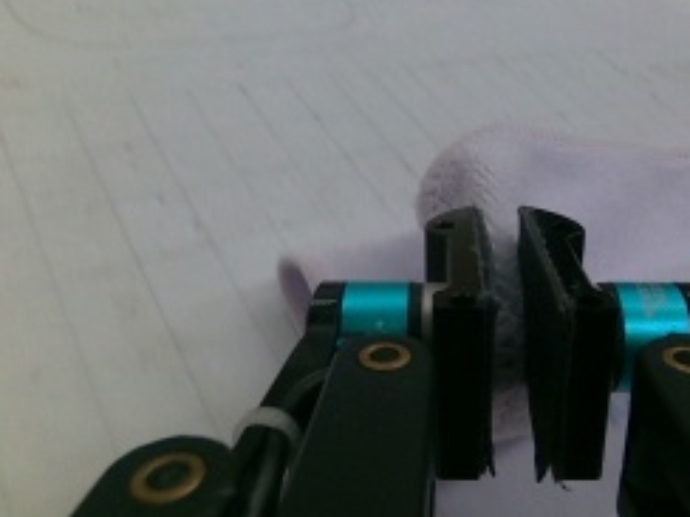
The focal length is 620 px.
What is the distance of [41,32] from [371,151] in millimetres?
126

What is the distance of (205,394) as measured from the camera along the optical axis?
0.498 ft

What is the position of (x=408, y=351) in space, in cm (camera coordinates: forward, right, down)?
(7.1, 0.8, 1.1)

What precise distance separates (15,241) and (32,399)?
0.156 ft

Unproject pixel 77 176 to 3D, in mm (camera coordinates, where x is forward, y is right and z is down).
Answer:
(191, -76, -24)

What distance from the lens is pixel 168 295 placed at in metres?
0.169

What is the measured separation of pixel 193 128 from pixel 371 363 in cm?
16.6

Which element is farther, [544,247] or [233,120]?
[233,120]

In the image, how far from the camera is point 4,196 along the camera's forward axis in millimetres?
181

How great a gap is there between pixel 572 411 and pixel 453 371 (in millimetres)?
16

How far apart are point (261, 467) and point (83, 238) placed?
133 mm

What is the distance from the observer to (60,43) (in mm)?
233

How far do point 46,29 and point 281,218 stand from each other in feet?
0.395

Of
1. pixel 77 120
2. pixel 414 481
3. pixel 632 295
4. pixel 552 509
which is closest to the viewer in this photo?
pixel 414 481

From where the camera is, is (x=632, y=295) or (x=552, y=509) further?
(x=552, y=509)

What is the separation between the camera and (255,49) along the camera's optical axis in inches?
10.18

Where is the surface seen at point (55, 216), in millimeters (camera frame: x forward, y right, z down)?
(180, -78, -12)

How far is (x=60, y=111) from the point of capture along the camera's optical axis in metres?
0.209

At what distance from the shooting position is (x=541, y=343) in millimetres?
85

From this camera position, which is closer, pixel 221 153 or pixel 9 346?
pixel 9 346

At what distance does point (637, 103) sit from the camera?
0.303m

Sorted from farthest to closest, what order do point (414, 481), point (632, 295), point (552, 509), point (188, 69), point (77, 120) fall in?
point (188, 69) > point (77, 120) > point (552, 509) > point (632, 295) > point (414, 481)

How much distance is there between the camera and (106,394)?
148 millimetres
